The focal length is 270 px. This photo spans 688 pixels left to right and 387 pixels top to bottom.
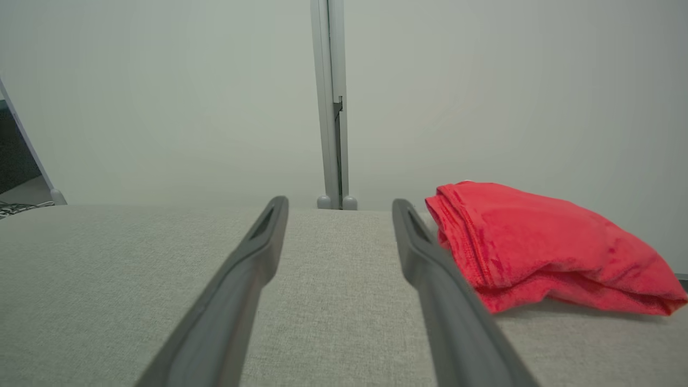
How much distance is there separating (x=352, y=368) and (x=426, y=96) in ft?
1.816

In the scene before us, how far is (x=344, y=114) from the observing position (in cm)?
63.6

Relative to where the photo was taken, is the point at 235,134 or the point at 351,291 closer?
the point at 351,291

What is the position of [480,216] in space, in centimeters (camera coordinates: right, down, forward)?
(13.4, 2.2, 26.1)

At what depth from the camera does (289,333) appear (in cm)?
22.5

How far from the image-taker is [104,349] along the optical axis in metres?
0.214

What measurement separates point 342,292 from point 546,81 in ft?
1.973

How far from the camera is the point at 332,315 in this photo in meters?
0.239

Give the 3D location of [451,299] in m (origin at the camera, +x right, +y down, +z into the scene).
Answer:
(0.027, 0.027, 0.067)

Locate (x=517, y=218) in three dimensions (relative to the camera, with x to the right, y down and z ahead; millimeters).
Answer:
(170, 24, 258)

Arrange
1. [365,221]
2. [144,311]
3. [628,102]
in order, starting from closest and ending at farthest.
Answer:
[144,311]
[365,221]
[628,102]

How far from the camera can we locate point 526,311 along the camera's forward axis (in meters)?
0.238

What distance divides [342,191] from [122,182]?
2.303 ft

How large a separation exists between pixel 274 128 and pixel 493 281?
0.594 meters

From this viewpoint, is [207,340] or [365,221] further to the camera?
[365,221]

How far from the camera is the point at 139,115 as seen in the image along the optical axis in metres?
0.714

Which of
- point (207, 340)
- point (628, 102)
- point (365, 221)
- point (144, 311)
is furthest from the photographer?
point (628, 102)

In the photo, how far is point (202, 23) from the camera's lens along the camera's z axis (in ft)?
1.933

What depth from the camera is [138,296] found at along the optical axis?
0.266m

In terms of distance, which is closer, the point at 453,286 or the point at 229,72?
the point at 453,286

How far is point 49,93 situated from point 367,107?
0.928 meters

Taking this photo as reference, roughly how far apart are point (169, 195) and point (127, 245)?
1.745 feet

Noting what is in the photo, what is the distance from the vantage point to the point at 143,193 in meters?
0.830
